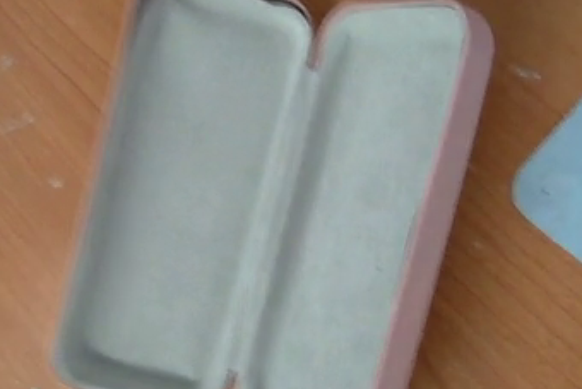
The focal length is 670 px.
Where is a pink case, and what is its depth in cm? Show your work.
Location: (281, 168)
Edges: (93, 185), (438, 265)
Size in pixels = √((438 - 93)² + (265 - 185)²) = 354 px
Real size ≈ 12.7 cm
Distance = focal length · real size / size in pixels = 670 · 12.7 / 354 = 24.0 cm
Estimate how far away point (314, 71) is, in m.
0.245
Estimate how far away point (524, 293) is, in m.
0.227
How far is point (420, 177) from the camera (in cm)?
21.0
